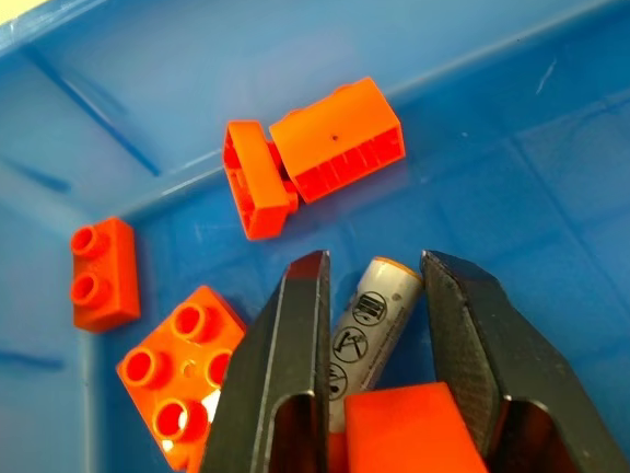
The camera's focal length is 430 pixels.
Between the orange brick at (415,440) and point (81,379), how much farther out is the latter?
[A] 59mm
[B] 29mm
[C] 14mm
A
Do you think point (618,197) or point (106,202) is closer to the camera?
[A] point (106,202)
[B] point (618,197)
B
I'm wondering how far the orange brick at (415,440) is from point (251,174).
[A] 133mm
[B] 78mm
B
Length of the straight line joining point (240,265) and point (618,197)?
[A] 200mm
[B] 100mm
B
